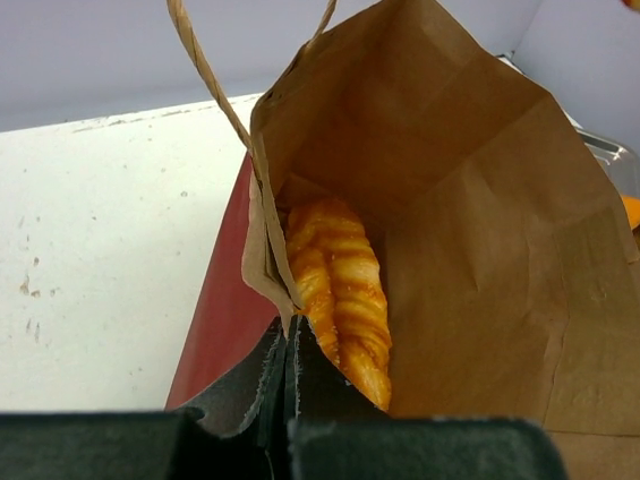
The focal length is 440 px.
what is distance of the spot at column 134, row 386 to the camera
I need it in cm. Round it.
37 centimeters.
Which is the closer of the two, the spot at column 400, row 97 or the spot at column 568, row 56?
The spot at column 400, row 97.
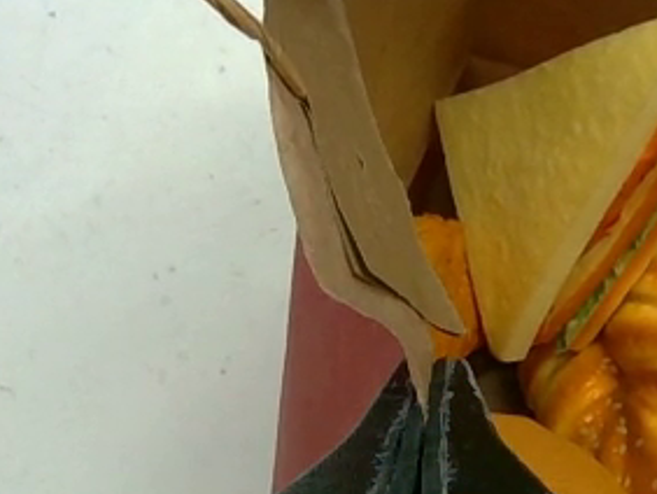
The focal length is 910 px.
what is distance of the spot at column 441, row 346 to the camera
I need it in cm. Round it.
15 centimeters.
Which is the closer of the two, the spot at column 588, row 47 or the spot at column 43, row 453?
The spot at column 588, row 47.
